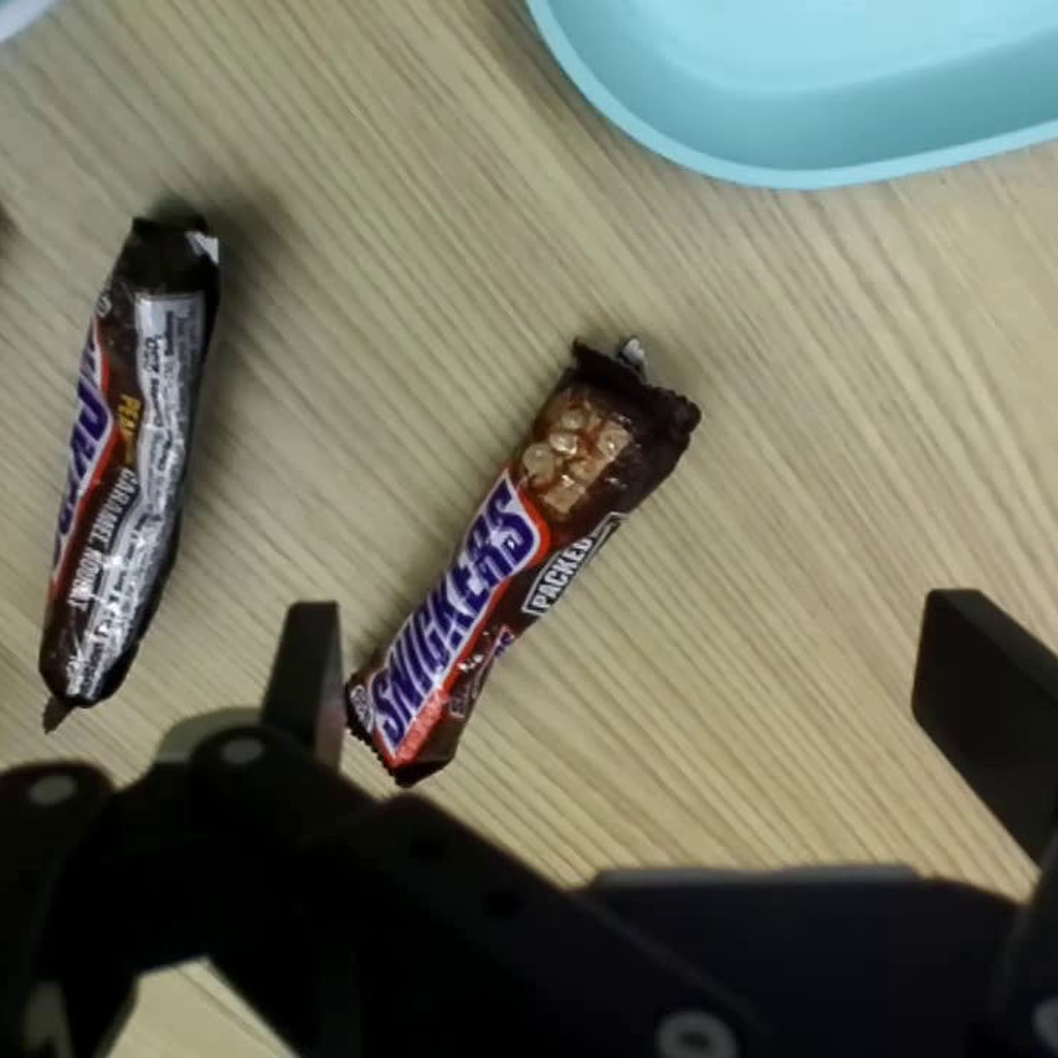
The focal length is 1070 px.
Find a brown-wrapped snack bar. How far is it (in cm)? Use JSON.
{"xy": [598, 453], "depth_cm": 25.0}
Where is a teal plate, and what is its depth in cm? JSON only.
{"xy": [794, 93], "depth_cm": 23.5}
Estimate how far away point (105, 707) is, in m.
0.32
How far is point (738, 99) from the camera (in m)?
0.23
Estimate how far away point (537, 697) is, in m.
0.31
